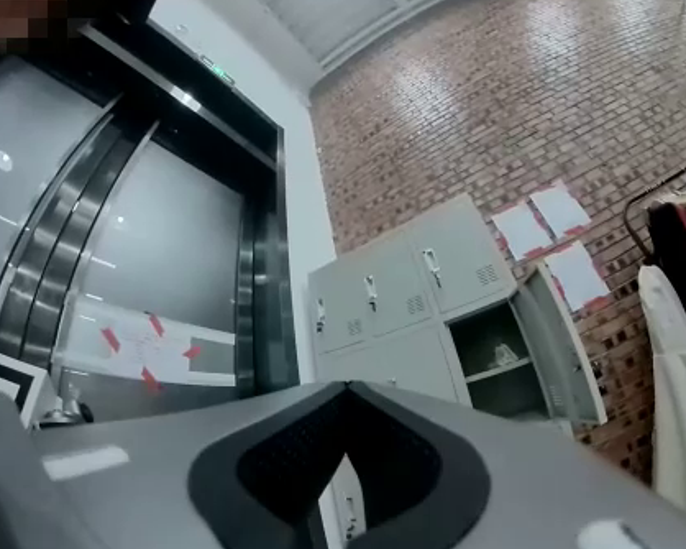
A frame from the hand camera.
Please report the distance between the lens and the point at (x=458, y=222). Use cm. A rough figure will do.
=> Around 93 centimetres.
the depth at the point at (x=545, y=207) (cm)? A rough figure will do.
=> Roughly 106 centimetres.
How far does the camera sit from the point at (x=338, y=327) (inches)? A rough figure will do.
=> About 44 inches.
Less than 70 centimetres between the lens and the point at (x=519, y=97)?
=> No.
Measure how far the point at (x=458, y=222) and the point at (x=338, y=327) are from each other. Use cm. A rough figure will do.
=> roughly 69 centimetres
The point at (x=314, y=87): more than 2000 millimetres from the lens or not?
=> Yes.
